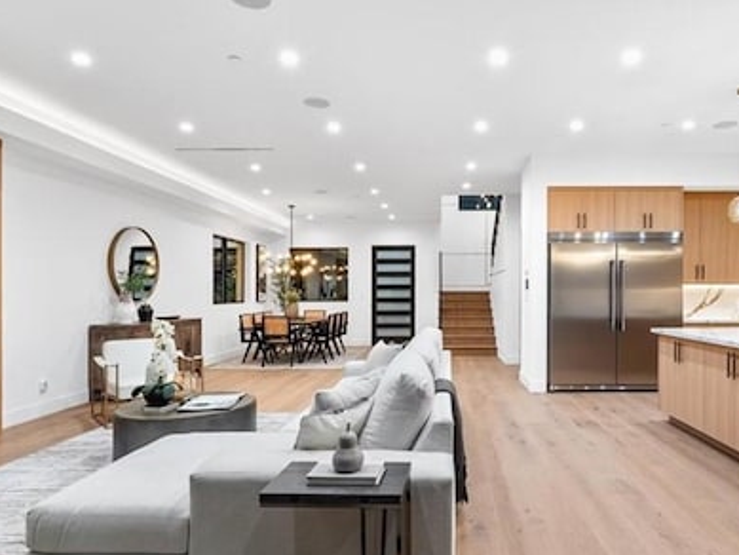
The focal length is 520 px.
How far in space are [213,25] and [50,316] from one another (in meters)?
4.01

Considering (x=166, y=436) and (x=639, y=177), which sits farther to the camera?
(x=639, y=177)

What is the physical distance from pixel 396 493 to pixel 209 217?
29.3ft

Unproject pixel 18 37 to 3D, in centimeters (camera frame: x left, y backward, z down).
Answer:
(233, -418, -163)

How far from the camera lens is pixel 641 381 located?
20.0 feet

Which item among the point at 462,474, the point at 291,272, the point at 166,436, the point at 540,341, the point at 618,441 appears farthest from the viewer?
the point at 291,272

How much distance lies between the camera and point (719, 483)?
10.3 feet

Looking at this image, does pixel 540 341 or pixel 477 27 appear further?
pixel 540 341

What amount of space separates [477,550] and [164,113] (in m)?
4.93

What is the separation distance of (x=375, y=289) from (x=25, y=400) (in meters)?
7.94

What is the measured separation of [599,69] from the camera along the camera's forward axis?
395 centimetres

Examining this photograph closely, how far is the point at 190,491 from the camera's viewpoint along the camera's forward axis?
7.16 ft

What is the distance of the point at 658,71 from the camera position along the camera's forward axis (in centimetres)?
392

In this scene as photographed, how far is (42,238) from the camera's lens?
624 cm

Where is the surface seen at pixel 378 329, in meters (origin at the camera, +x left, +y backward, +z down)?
(-0.34, -12.91, 1.30)

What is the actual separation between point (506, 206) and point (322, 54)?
18.7 feet

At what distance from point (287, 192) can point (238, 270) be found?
2614 mm

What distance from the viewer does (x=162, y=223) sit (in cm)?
850

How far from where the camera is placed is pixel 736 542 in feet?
7.84

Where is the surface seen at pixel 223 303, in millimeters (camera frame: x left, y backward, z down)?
(2638, -10630, 516)

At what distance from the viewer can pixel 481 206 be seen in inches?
506

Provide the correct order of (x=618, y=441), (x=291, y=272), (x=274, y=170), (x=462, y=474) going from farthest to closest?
1. (x=291, y=272)
2. (x=274, y=170)
3. (x=618, y=441)
4. (x=462, y=474)
